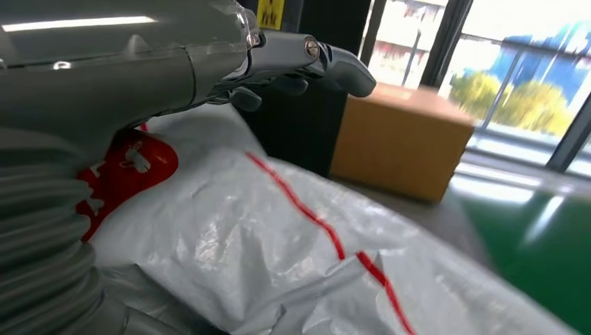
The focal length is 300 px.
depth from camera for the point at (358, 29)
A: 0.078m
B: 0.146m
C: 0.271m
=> B
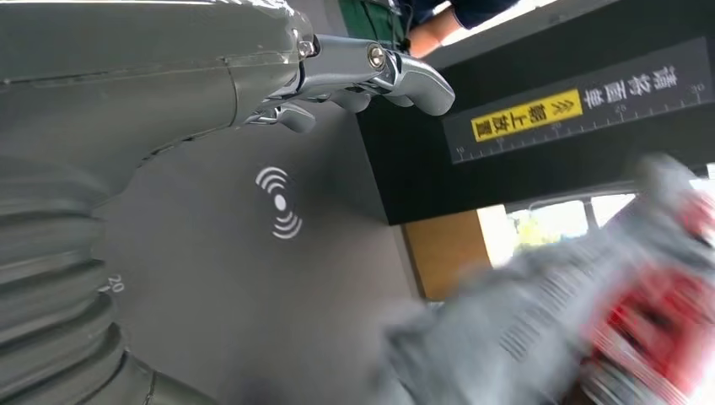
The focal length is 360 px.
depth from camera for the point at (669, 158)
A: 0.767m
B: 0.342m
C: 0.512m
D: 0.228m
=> D
